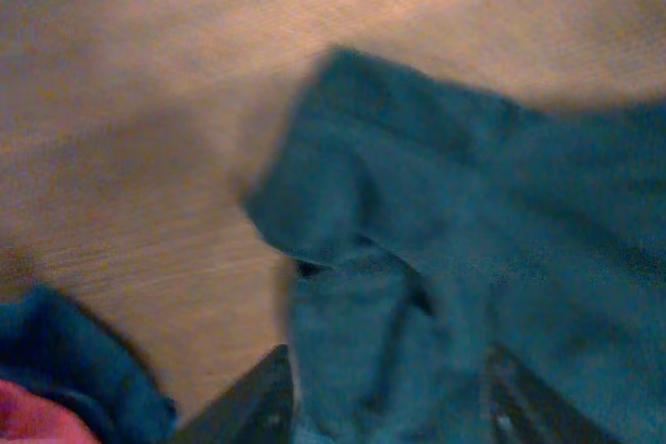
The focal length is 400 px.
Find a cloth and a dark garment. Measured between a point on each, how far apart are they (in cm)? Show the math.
Cloth: pixel (567, 238), depth ~ 19.7 cm
Dark garment: pixel (61, 357), depth ~ 21.0 cm
Offset in the image plane ~ 27.0 cm
Depth offset = 21.0 - 19.7 = 1.3 cm
Total distance = sqrt(offset in the image plane**2 + depth offset**2) = sqrt(27.0**2 + 1.3**2) = 27.0 cm
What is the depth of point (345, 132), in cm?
21.3
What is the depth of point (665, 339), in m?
0.19
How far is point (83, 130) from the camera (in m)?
0.24
